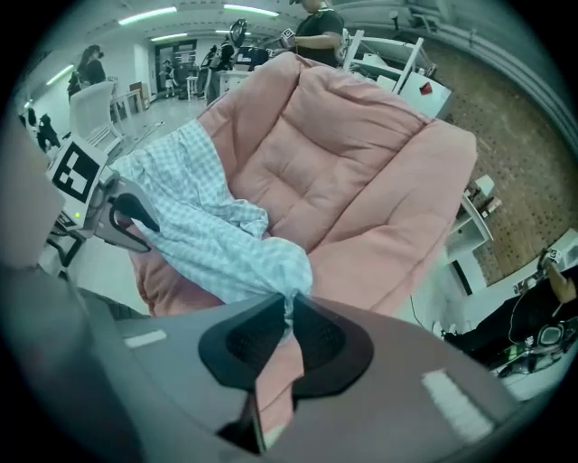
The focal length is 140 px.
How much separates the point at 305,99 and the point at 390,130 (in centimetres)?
23.3

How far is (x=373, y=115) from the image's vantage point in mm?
226

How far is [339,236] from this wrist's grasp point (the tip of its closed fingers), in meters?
0.214

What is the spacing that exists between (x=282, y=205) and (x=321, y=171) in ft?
0.460

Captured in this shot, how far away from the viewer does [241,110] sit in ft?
0.977

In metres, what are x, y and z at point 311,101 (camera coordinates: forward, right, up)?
(0.282, 0.048, 0.329)

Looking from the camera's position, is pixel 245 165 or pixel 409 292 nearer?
pixel 409 292

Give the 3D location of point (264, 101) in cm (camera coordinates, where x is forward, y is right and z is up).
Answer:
(30.2, -8.2, 35.5)

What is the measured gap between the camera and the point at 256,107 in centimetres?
30.5

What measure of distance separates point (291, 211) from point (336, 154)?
19.3cm

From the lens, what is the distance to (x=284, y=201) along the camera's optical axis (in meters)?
0.380

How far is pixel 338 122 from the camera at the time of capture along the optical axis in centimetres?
27.2

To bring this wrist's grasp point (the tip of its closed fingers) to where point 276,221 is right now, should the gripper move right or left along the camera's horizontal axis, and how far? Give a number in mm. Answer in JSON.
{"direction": "left", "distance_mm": 38}

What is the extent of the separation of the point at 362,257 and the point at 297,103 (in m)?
0.420

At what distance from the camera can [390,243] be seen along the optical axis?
171 mm

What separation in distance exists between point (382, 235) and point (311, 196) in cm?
20.6

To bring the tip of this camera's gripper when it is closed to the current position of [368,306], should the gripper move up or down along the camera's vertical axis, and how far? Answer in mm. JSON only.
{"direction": "down", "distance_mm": 44}

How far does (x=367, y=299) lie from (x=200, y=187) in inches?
15.95

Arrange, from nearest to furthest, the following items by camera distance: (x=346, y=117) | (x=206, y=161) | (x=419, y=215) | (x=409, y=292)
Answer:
1. (x=409, y=292)
2. (x=419, y=215)
3. (x=346, y=117)
4. (x=206, y=161)

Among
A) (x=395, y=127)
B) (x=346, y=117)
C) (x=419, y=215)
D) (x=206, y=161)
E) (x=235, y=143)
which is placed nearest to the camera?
(x=419, y=215)

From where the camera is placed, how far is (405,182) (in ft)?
0.661

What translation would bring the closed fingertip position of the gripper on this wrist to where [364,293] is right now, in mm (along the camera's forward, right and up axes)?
(42, 96, -31)

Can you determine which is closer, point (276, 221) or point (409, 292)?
point (409, 292)

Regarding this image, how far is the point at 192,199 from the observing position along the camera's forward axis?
28.3 centimetres

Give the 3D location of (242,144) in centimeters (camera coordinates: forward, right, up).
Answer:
(35.7, -15.1, 24.6)

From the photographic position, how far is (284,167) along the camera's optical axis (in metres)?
0.372

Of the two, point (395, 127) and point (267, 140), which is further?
point (267, 140)
